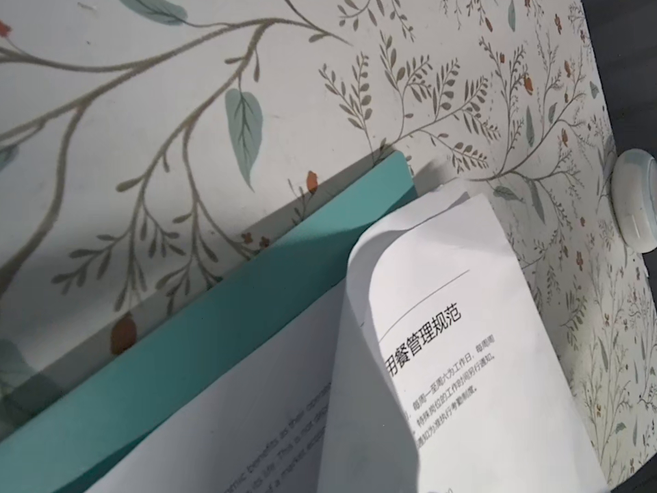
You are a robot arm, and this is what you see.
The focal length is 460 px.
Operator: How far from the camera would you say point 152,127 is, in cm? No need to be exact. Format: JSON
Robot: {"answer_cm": 15}
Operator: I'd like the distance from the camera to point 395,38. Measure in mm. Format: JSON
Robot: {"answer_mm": 239}
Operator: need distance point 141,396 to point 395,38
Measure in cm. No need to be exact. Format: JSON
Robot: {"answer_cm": 19}
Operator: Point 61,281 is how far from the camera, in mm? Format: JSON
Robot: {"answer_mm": 132}
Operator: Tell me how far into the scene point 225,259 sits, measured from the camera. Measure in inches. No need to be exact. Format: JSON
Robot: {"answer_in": 6}
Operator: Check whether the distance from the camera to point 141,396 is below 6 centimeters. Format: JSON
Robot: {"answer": false}
